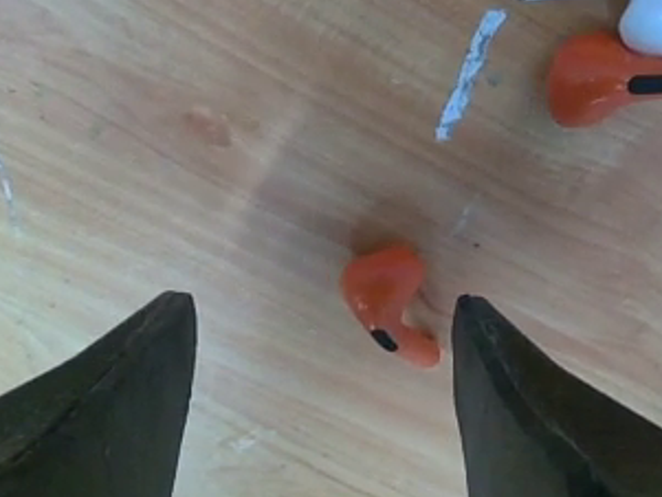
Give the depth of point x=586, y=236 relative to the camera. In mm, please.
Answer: 164
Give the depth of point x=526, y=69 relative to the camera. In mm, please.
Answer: 145
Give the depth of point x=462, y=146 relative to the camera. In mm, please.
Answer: 155
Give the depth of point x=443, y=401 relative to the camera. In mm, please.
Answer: 194
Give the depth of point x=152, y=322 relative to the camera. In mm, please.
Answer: 129
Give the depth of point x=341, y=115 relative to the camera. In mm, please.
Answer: 153
